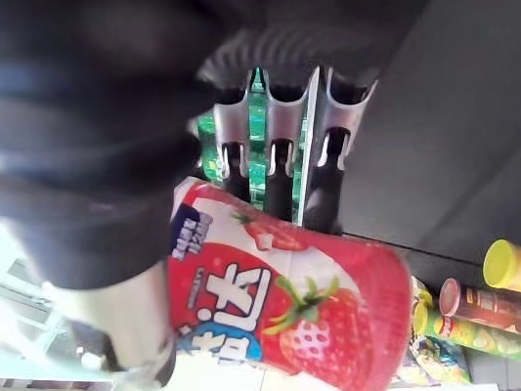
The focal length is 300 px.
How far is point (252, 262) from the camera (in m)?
0.097
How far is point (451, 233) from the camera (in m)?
0.614
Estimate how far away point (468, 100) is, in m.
0.382
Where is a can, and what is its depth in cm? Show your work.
Position in the image: (296, 309)
Edges: (260, 362), (303, 230)
Apparent span = √((303 − 260)² + (362 − 230)²) = 139 px
Real span ≈ 4.6 cm
Depth = focal length × real span / apparent span = 300 × 4.6 / 139 = 9.9 cm
